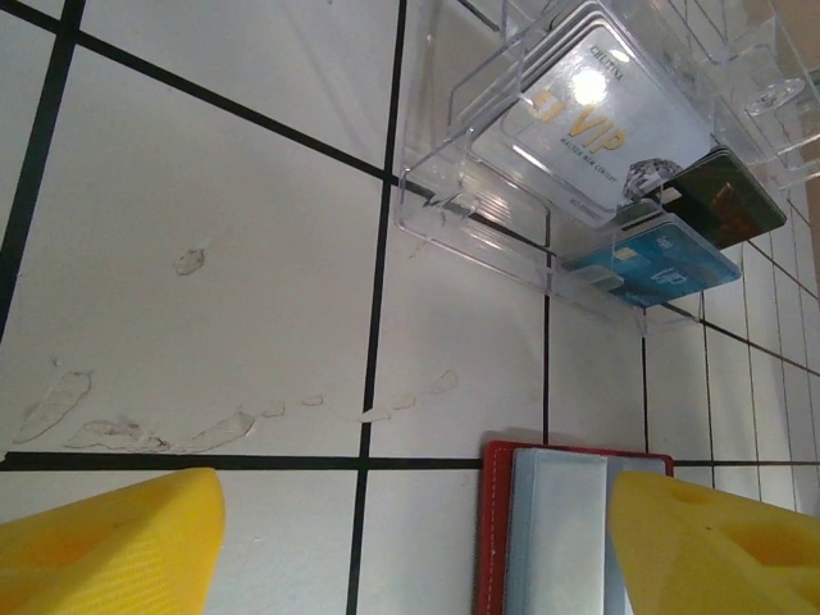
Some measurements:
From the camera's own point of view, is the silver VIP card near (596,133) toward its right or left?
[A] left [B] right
B
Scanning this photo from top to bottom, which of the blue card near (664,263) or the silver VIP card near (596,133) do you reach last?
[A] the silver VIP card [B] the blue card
B
